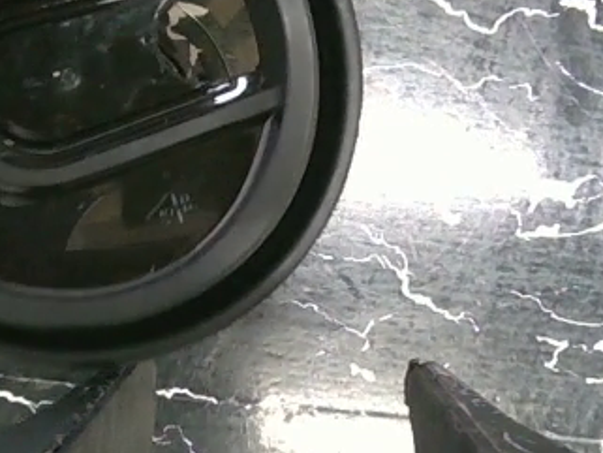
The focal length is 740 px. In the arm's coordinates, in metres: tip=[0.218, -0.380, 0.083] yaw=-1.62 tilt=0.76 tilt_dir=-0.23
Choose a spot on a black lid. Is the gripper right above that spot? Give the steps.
Black lid: at (64, 49)
Going straight down, the gripper lands at: (247, 320)
Error right in the image ≈ -0.038 m
Error up in the image ≈ 0.056 m
Image right, in the arm's axes = (cos(yaw), sin(yaw)) = (cos(-1.62), sin(-1.62)) = (-0.049, -0.999)
Image up, in the arm's axes = (-sin(yaw), cos(yaw)) = (0.999, -0.049)
Move = error right * image right + error up * image up = -0.038 * (-0.049, -0.999) + 0.056 * (0.999, -0.049) = (0.058, 0.035) m
Goal = tip + move = (0.218, -0.380) + (0.058, 0.035) = (0.276, -0.345) m
Length of the move = sqrt(0.058^2 + 0.035^2) = 0.068 m
Lined up (within 0.02 m)? 0.068 >= 0.02, so no
